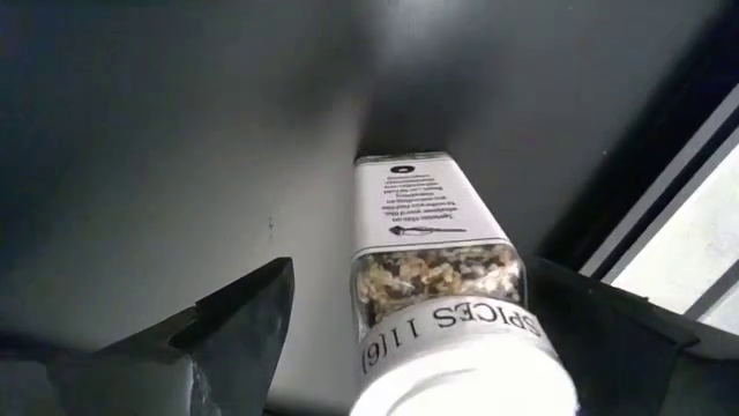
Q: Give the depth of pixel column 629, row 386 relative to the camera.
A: Somewhere near 70 mm.
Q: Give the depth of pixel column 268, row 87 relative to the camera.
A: Somewhere near 143 mm.
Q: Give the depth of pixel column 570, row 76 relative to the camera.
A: Somewhere near 149 mm.
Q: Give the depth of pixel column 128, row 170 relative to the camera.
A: Somewhere near 152 mm.
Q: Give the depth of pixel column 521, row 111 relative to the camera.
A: Somewhere near 154 mm.
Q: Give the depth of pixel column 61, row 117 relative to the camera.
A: Somewhere near 142 mm.
